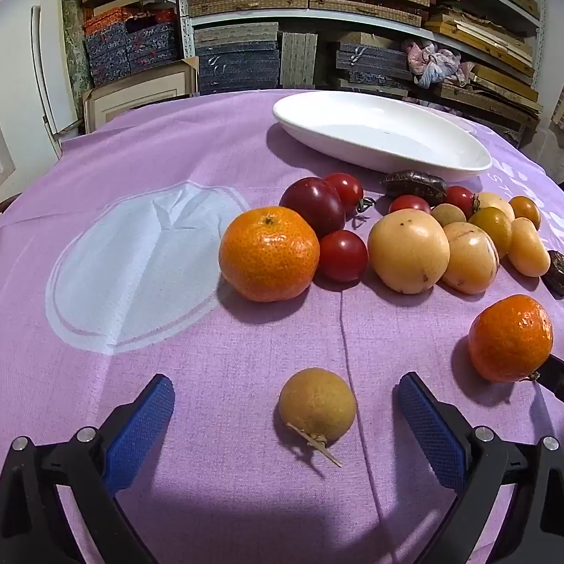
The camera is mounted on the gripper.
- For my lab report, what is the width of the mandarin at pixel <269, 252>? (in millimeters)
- Approximately 46 mm.
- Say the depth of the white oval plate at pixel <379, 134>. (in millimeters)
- Approximately 283 mm.
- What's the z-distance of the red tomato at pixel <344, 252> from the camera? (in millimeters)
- Approximately 136 mm.
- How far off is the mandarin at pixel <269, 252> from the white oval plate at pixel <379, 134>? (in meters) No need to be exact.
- Approximately 0.27 m.
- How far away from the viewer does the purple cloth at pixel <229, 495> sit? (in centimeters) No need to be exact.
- Approximately 9 cm.
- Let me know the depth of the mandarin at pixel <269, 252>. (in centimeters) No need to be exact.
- Approximately 12 cm.
